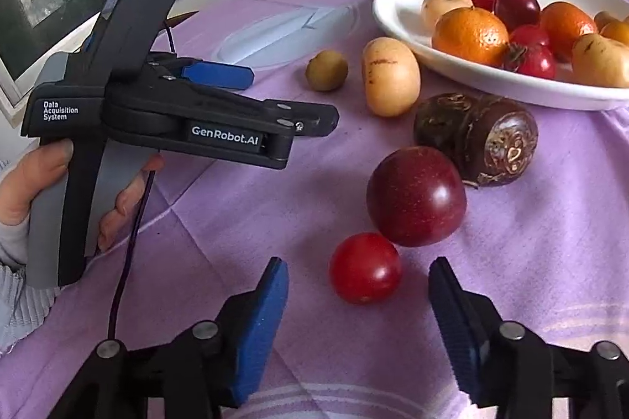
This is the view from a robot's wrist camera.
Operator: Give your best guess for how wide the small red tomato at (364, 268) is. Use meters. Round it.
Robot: Roughly 0.03 m.
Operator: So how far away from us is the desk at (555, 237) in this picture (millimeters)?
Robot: Roughly 132 mm.
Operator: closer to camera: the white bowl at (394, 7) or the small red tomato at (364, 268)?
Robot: The small red tomato.
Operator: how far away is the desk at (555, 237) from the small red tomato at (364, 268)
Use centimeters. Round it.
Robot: Roughly 9 cm.
